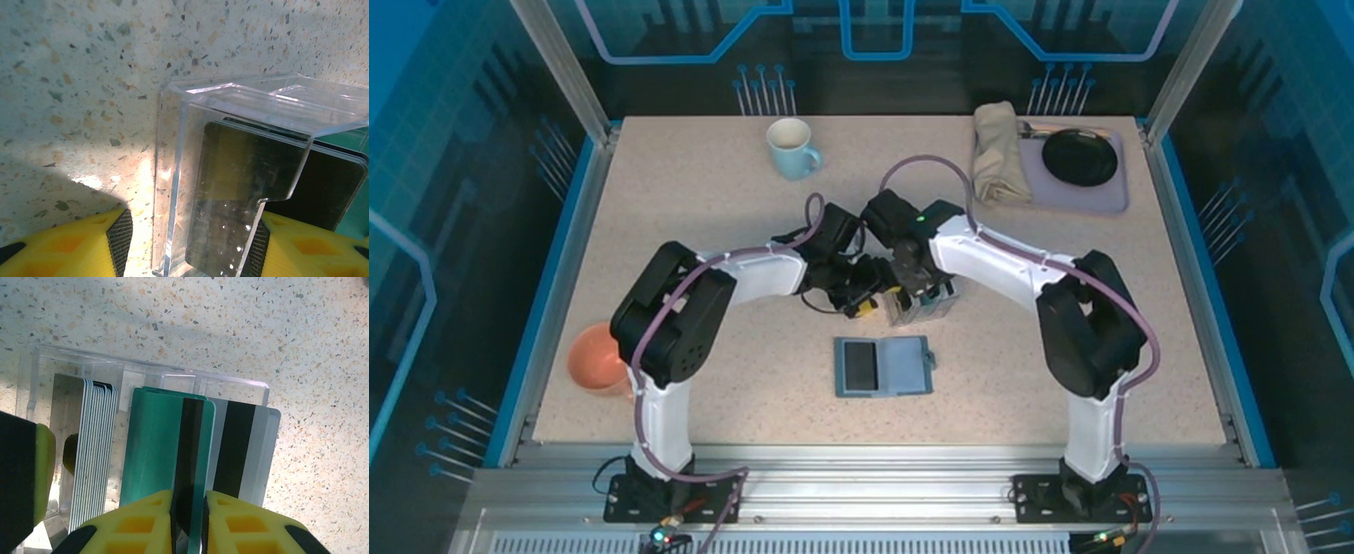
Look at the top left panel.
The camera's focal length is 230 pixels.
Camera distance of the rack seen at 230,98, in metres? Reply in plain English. Along the camera's viewing axis, the rack seen at 230,98 is 0.087m out.
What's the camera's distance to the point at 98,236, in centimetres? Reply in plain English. The camera sees the point at 98,236 at a depth of 6.6cm.
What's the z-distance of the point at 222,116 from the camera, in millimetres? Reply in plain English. From the viewpoint of this photo, the point at 222,116 is 76mm away.
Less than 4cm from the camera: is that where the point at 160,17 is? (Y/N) N.
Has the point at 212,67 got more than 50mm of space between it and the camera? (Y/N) Y.
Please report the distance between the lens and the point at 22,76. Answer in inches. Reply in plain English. The z-distance from the camera to the point at 22,76 is 2.1in.
